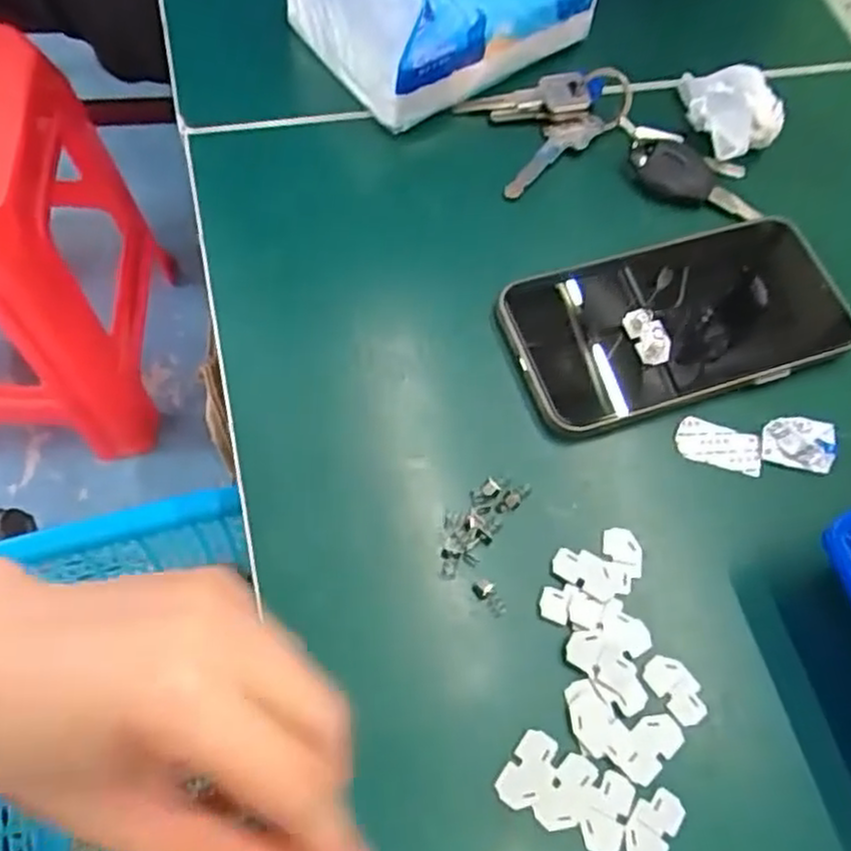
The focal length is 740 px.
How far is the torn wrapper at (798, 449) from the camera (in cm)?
32.3
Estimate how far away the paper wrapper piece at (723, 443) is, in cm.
32.4
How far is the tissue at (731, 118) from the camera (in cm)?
38.1
